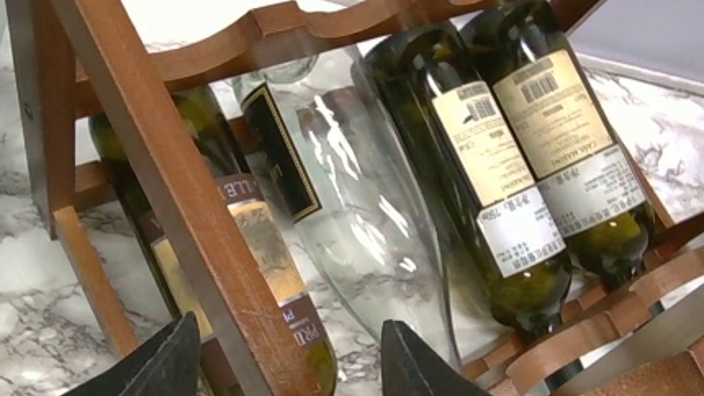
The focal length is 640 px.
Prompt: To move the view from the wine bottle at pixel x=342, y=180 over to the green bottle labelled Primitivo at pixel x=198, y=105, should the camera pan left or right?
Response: Left.

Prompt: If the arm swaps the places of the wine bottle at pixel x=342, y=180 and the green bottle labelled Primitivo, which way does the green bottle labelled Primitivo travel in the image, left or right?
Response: Right.

